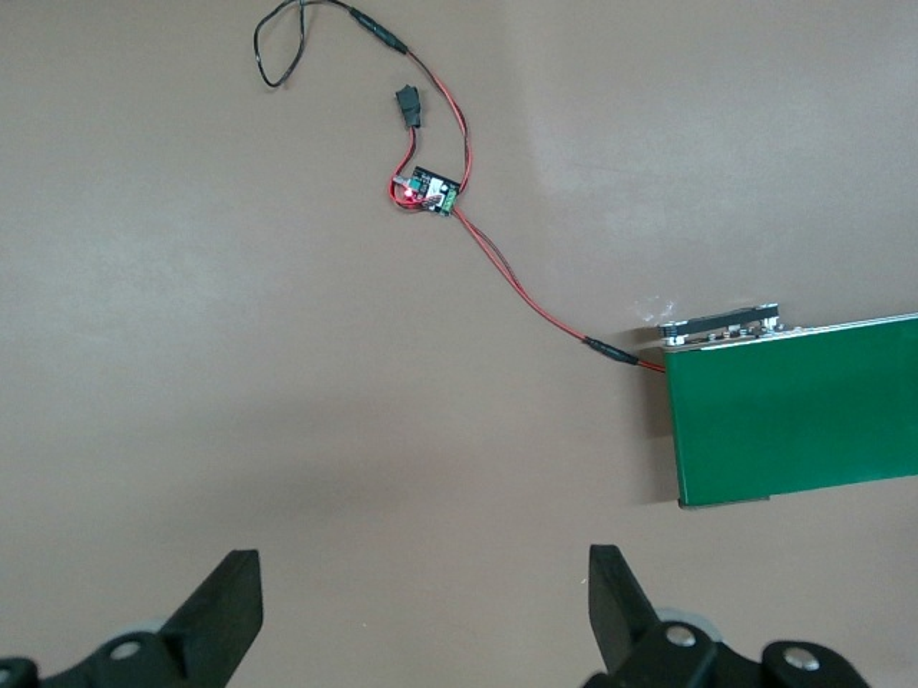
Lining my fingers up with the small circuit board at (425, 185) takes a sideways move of 0.028 meters left.
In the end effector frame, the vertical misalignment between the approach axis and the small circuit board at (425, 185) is 0.191 meters up.
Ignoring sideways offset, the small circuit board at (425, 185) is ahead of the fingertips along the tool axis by 0.404 meters.
